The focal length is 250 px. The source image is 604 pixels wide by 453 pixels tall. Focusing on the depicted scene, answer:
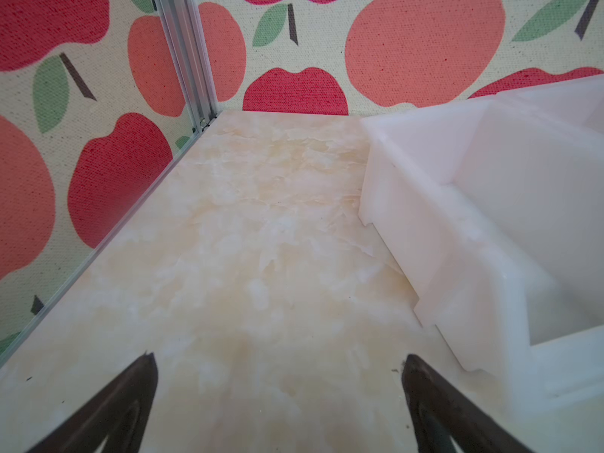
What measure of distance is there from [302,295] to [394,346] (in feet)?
0.222

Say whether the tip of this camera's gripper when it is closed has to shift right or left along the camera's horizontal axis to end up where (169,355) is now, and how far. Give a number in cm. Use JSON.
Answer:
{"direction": "left", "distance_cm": 7.9}

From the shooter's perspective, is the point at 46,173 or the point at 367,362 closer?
the point at 367,362

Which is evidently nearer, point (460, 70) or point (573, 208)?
point (573, 208)

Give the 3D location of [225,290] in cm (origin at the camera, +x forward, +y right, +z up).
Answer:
(19.4, -6.0, -4.7)

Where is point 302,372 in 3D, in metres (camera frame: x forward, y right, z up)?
(0.159, -0.001, -0.084)

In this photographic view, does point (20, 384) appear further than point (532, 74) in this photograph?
No

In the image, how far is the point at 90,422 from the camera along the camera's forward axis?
0.060 m

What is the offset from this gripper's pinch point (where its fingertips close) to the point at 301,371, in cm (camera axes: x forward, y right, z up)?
(6.5, 0.8, -3.5)

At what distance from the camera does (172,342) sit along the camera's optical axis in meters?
0.168

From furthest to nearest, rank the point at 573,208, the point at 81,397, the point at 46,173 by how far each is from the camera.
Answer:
the point at 46,173 → the point at 573,208 → the point at 81,397

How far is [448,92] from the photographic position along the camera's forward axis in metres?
0.386

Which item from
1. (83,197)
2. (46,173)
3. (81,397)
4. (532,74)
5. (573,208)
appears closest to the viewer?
(81,397)

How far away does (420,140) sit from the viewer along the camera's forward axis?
0.744ft

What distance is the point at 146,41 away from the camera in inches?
12.66

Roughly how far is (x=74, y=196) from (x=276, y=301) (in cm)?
24.5

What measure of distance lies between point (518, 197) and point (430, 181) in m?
0.117

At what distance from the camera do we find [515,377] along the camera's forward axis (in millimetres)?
120

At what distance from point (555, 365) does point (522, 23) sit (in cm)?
38.2

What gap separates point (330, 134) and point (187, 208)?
209 millimetres

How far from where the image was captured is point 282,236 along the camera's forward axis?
0.757ft

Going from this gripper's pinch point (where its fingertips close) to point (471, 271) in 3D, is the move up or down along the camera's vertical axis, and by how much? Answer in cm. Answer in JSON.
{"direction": "up", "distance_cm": 2.9}

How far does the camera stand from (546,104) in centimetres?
22.9

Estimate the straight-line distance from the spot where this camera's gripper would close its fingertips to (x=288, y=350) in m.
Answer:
0.077

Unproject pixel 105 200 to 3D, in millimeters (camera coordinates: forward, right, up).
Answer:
(286, -240, 30)

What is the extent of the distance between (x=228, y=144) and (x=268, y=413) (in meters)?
0.294

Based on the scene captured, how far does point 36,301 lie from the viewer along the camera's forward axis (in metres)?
0.225
